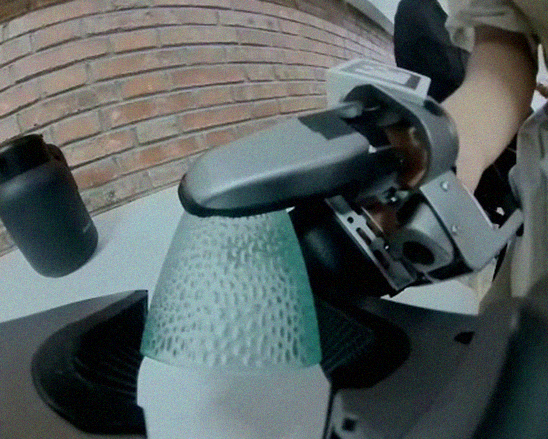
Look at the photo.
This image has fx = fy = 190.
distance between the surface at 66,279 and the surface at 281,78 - 0.792 m
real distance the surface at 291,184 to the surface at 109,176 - 0.474 m
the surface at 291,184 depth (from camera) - 0.089 m
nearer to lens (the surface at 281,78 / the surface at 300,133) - The surface at 300,133
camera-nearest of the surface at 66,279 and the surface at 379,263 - The surface at 379,263
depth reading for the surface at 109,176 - 0.341 m
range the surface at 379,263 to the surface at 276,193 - 0.103 m
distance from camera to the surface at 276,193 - 0.090 m
